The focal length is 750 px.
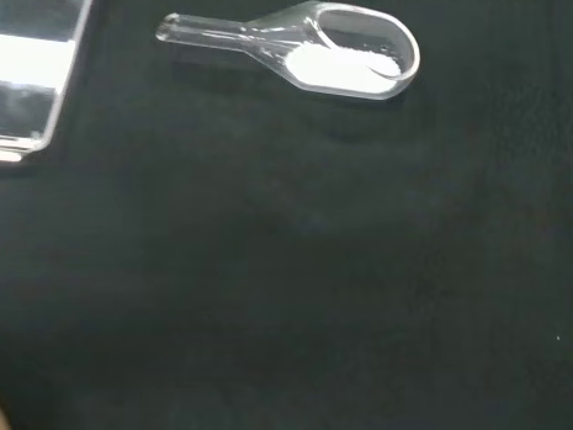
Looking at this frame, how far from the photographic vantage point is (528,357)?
26.2cm

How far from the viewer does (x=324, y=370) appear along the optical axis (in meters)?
0.261

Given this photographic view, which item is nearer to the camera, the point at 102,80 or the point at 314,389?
the point at 314,389

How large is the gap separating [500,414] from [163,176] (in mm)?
153

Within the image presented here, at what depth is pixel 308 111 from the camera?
1.021ft

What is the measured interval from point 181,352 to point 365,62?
14.2 centimetres

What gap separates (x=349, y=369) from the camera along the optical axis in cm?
26.0

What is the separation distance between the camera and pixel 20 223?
28.7 cm

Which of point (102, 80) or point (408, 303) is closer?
point (408, 303)

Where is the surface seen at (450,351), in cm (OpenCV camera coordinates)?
(5.8, 4.8, 26.2)

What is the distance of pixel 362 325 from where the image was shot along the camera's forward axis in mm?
265

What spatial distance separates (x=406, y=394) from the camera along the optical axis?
0.845 ft

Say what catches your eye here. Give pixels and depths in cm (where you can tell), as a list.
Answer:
- weighing funnel (328,48): 31.7 cm
- clear rack (6,60)

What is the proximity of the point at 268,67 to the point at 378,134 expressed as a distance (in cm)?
5.7

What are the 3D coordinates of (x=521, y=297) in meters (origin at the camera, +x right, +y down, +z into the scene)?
(0.086, 0.030, 0.271)

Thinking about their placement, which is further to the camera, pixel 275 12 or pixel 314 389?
pixel 275 12

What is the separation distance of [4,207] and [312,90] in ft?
0.421

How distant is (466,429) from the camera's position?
25.4 cm
